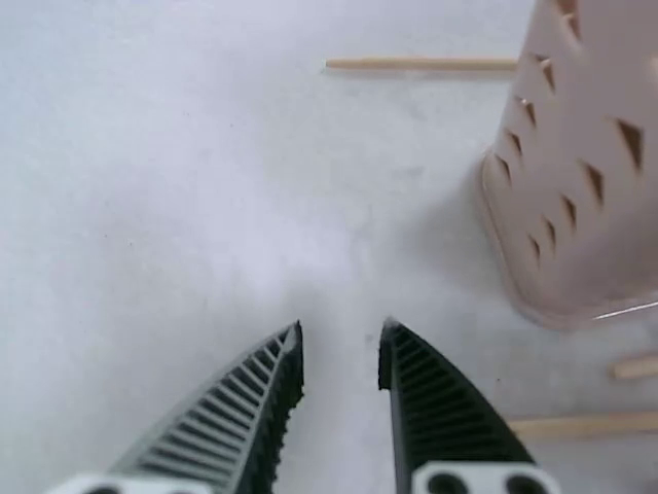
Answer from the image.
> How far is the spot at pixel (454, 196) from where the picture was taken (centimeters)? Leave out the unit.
18.5
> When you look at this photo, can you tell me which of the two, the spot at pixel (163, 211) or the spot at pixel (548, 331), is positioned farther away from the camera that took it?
spot at pixel (163, 211)
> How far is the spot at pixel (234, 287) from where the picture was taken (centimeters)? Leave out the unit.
18.7
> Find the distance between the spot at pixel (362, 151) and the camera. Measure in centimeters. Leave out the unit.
19.4
